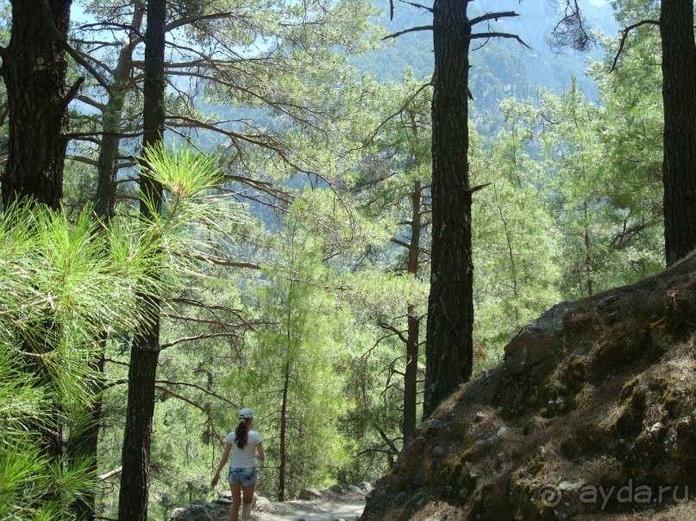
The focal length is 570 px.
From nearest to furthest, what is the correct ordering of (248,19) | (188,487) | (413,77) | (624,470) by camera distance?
(624,470) → (248,19) → (413,77) → (188,487)

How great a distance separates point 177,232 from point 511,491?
8.03 feet

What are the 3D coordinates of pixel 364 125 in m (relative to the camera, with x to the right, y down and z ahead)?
(0.29, -2.37, 9.90)

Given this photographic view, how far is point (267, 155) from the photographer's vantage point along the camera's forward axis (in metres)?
10.0

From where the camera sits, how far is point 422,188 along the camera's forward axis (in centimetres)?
1295

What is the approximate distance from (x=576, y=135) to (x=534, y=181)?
2792 millimetres

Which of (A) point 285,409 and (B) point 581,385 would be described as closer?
(B) point 581,385

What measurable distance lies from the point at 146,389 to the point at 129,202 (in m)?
5.46

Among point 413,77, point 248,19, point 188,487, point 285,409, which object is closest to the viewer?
point 248,19

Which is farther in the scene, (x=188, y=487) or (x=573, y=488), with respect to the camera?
(x=188, y=487)

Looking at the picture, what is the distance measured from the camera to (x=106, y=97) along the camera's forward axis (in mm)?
9781

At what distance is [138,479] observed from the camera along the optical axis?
6.36 meters

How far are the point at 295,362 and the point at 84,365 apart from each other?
9247 mm

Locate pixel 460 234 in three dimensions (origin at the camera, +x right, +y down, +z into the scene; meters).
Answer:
(1.11, -0.26, 5.61)

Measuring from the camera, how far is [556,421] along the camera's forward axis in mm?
3502

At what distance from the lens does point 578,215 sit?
41.8 ft

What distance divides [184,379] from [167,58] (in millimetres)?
11435

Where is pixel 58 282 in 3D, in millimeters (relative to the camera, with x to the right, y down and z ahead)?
(-857, 66, 1671)

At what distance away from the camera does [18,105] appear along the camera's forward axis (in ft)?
8.85

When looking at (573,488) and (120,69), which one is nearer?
(573,488)

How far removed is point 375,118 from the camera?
1051 cm

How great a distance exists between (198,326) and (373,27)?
6.89 metres

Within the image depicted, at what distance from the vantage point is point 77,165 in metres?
10.5
